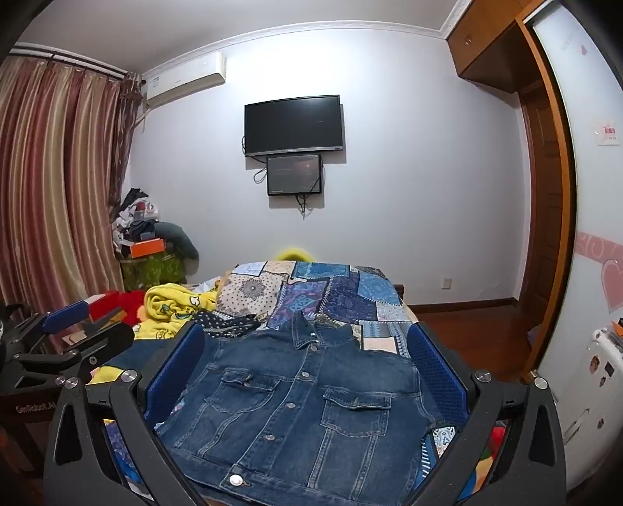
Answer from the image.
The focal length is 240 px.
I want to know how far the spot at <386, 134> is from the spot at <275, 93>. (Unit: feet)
Going straight from the spot at <386, 134> to the spot at <275, 93> covers 3.0 ft.
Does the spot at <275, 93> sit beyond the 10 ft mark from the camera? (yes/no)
No.
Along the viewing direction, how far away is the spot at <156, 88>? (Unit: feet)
The distance from the camera to the spot at <156, 88> is 4.8 ft.
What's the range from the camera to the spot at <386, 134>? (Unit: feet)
Looking through the camera, the spot at <386, 134> is about 5.0 ft away.
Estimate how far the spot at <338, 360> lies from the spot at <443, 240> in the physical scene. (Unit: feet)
A string stretched from the spot at <443, 240> to the spot at <338, 360> would measure 5.1 ft.
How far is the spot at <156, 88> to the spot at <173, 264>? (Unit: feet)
The spot at <156, 88> and the spot at <173, 264> are 5.4 ft apart.
